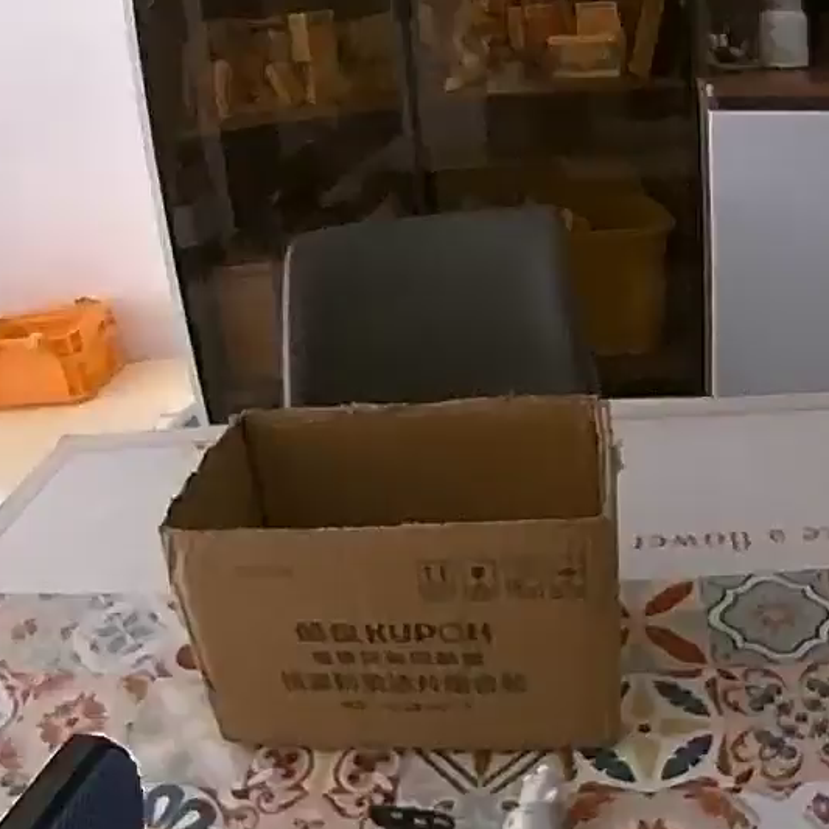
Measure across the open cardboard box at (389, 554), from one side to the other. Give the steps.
Physical span ≈ 20.2 cm
Edges: (381, 404), (400, 749)
Span in the image = √((400 − 381)² + (749 − 404)²) = 346 px
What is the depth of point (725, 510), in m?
0.740
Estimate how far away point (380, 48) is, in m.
1.340
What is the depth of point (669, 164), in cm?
142.6
